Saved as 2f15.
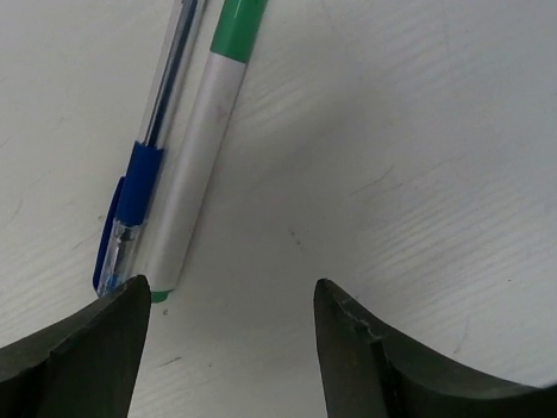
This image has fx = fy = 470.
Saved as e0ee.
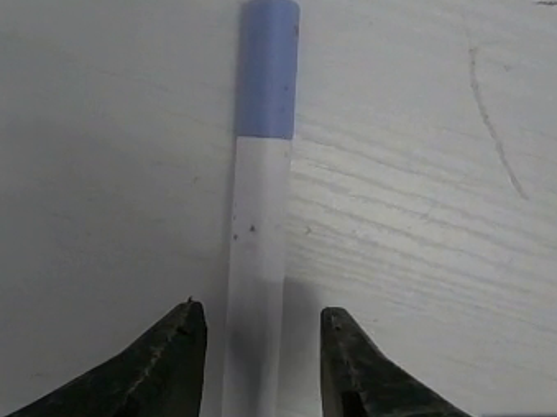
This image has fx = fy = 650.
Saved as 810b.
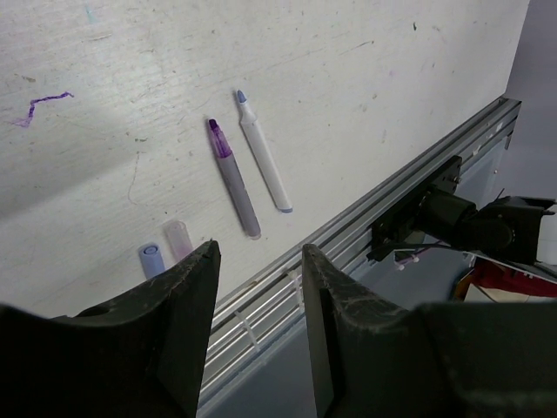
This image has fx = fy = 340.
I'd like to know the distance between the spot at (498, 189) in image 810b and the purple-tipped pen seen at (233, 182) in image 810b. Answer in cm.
66.8cm

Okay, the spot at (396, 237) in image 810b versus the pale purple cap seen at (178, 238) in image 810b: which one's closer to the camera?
the pale purple cap seen at (178, 238) in image 810b

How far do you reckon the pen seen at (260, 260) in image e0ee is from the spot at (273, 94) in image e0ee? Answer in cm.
3.8cm

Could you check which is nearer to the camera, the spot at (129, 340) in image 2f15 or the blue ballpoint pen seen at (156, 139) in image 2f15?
the spot at (129, 340) in image 2f15

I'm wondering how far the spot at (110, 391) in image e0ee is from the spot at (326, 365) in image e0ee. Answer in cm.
6.2cm

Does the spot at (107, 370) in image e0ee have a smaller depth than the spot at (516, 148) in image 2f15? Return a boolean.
true

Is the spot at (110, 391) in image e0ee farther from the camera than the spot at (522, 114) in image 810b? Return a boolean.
false

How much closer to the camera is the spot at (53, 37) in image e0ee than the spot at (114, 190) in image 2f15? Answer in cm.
2.8cm

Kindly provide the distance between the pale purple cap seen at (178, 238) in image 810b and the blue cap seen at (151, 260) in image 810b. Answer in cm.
2.2cm

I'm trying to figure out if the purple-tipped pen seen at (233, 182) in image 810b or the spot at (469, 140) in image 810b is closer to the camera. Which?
the purple-tipped pen seen at (233, 182) in image 810b

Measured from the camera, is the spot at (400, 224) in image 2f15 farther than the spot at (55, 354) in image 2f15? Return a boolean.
true

